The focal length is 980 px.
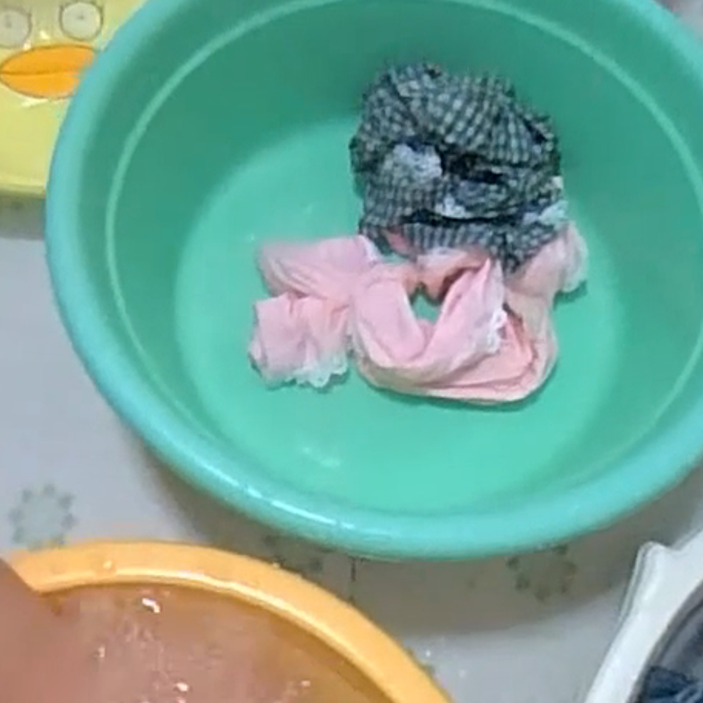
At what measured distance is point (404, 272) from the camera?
2.071 feet

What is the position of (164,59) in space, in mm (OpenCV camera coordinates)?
(-109, -170, 554)

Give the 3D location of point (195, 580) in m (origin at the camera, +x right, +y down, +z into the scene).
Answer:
(-0.071, 0.102, 0.448)

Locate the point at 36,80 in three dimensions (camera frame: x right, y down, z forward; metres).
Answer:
(-0.225, -0.194, 0.683)

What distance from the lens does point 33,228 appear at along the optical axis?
68.7cm

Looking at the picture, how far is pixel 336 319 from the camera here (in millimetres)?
620

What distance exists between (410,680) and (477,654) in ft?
0.44

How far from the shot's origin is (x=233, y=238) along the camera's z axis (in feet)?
2.28

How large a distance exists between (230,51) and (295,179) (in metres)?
0.10

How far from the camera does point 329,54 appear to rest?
66.0cm

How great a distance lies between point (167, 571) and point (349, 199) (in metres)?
0.32

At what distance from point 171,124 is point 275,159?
76 millimetres

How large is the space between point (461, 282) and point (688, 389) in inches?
7.06

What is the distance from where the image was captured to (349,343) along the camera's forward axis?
0.62 metres

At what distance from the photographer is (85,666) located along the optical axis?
0.43m

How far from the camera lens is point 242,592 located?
0.45 meters

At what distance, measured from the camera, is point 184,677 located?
45.6cm

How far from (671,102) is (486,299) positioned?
0.16m
